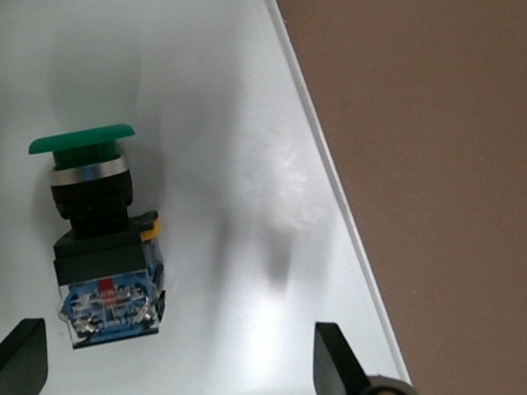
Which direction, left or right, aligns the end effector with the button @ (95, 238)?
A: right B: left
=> B
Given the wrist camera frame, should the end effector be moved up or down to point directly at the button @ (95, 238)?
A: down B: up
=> B
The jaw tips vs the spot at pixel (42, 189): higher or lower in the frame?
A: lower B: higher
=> A
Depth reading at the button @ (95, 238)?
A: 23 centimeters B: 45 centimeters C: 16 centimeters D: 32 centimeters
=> C
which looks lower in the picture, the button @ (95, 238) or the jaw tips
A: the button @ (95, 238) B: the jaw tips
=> B
